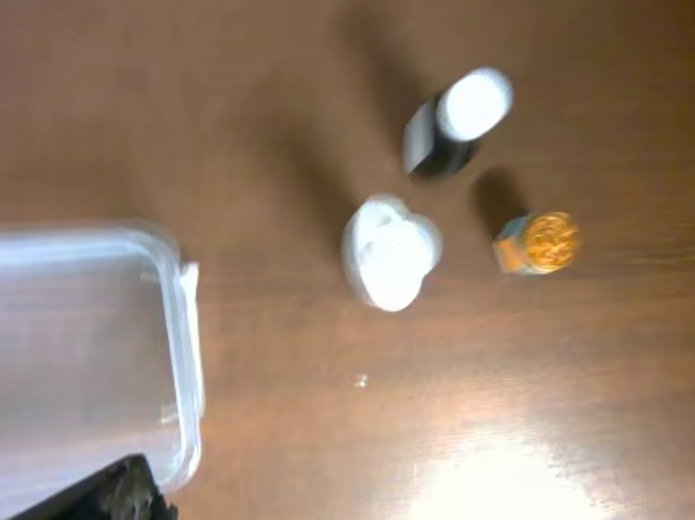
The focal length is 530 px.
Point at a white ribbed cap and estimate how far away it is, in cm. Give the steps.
Pixel: (473, 106)
Opposite edges: (457, 83), (492, 126)
Size in the image = √((492 − 457)² + (126 − 83)²) = 55 px
True size ≈ 3.0 cm
Depth = focal length × true size ÷ size in the image = 530 × 3.0 ÷ 55 = 28.9 cm
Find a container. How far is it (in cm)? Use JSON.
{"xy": [46, 349], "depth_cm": 34.0}
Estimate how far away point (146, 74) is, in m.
0.351
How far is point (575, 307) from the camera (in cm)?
42.2
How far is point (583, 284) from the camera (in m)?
0.424
